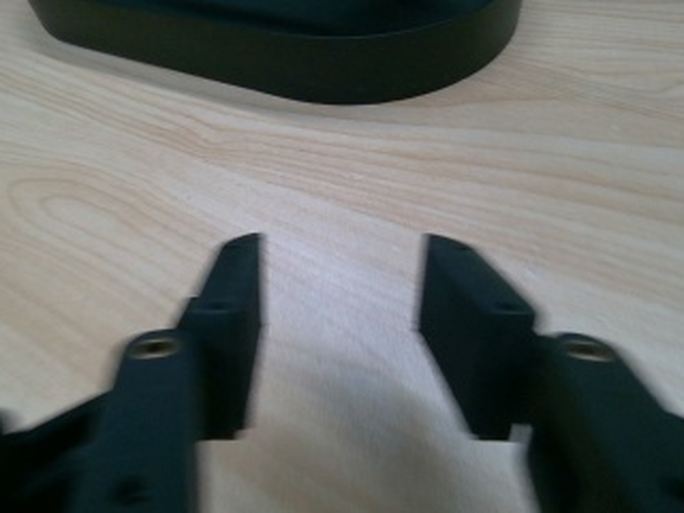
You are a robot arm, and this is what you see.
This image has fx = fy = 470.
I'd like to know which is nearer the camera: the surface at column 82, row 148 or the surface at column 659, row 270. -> the surface at column 659, row 270
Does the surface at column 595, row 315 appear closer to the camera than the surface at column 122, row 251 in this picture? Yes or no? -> yes
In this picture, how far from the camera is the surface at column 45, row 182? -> 18.4 centimetres
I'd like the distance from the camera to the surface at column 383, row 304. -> 14.1 centimetres
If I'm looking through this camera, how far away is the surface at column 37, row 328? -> 14.3 centimetres
